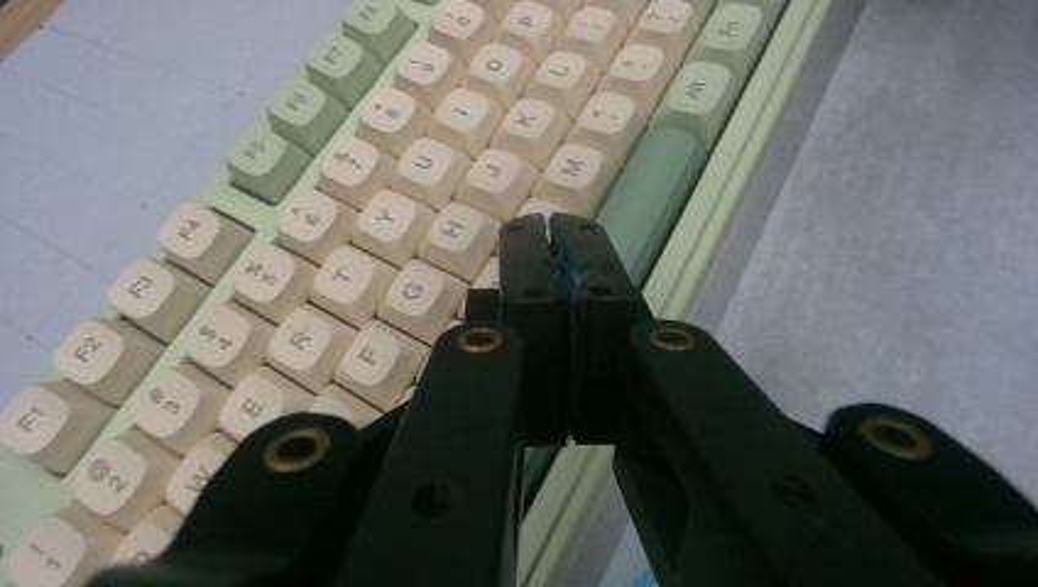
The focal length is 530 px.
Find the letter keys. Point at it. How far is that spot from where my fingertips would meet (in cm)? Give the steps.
Where the fingertips would meet: at (542, 270), depth: about 10.8 cm
Letter keys: at (368, 231), depth: about 17.9 cm
Ahead = object depth - fingertip depth = 17.9 - 10.8 = 7.1 cm
Right of the fingertips: about -5.6 cm
Down from the fingertips: about -1.7 cm
Straight-line distance = sqrt(ahead^2 + right^2 + down^2) = sqrt(7.1^2 + (-5.6)^2 + (-1.7)^2) = 9.2 cm
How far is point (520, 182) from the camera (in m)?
0.18
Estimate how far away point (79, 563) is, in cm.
13.5
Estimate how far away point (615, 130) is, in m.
0.18
